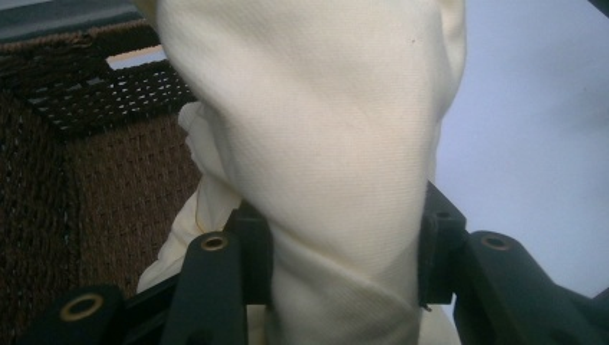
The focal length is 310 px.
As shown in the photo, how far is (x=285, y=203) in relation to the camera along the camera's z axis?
71mm

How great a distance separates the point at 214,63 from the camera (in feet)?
0.22

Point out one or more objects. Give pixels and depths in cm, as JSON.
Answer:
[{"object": "cream cloth", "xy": [323, 144], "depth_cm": 6.9}]

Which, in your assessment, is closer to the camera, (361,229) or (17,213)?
(361,229)

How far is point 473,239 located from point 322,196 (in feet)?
0.12

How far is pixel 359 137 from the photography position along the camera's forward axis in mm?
70

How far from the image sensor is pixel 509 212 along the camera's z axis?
364mm

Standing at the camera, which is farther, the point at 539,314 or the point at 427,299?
the point at 427,299

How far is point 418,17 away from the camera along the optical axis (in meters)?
0.07

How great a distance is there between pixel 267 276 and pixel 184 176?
291 mm

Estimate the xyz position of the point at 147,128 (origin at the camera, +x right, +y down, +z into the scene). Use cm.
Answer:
(-18.3, -5.1, 36.1)

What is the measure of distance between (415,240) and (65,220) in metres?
0.35

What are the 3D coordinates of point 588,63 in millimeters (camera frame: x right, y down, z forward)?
(449, -172, 491)

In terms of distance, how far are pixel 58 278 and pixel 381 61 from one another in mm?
326

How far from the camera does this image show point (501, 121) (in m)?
0.42

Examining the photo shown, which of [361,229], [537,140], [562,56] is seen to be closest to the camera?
[361,229]

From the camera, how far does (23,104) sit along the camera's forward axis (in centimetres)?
29.3

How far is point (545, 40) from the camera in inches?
19.89
